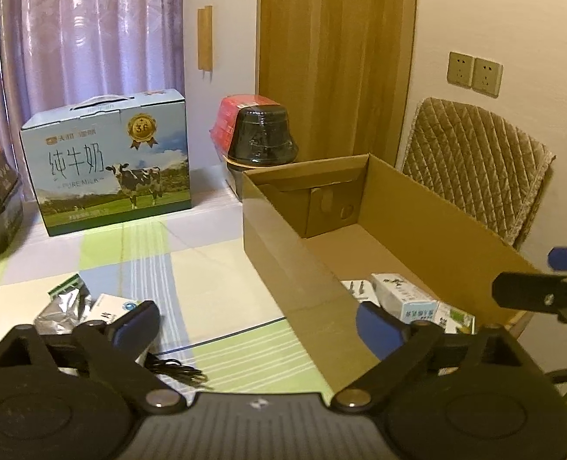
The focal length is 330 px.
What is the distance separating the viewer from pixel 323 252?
498 millimetres

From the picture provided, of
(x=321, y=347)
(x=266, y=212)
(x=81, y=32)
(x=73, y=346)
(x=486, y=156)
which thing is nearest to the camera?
(x=73, y=346)

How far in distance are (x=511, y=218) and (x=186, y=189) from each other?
71.1 cm

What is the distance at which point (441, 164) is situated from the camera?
2.629 ft

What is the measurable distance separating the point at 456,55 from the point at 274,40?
50.9cm

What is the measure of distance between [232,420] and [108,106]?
1.716 ft

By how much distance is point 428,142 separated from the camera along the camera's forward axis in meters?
0.826

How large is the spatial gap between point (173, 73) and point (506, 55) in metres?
1.268

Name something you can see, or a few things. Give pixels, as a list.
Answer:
- white carton (108, 313)

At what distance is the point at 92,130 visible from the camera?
420 mm

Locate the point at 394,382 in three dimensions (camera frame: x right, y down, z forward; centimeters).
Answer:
(2.6, 3.5, 6.6)

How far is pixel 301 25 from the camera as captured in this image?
65.2 cm

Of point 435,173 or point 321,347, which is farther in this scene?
point 435,173

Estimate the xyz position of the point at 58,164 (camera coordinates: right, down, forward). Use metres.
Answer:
(-0.353, -0.104, 0.419)

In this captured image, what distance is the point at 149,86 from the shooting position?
48.70 inches

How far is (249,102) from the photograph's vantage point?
55.4 centimetres

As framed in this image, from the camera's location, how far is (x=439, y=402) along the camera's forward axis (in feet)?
0.183

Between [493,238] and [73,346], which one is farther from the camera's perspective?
[493,238]
